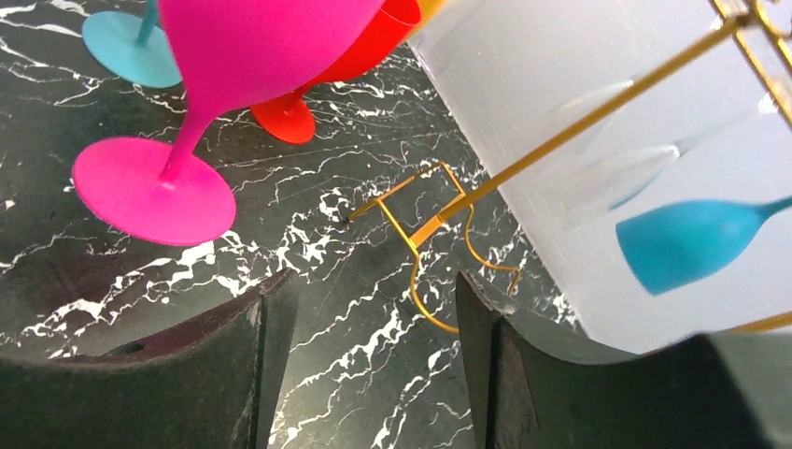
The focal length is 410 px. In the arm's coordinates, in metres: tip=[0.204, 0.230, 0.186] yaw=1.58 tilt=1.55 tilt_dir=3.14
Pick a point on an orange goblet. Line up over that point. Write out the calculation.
Orange goblet: at (284, 117)
Where the gripper would land: (202, 390)
Error right in the image ≈ 0.002 m
Error up in the image ≈ 0.266 m
Image right, in the arm's axes = (cos(yaw), sin(yaw)) = (cos(1.58), sin(1.58)) = (-0.009, 1.000)
Image up, in the arm's axes = (-sin(yaw), cos(yaw)) = (-1.000, -0.009)
Move = error right × image right + error up × image up = 0.002 × (-0.009, 1.000) + 0.266 × (-1.000, -0.009) = (-0.266, 0.000) m
Target = tip + move = (0.204, 0.230) + (-0.266, 0.000) = (-0.062, 0.230) m
Distance to move = √((-0.266)² + 0.000²) = 0.266 m
Lined up before moving (within 0.02 m)? 0.266 ≥ 0.02, so no
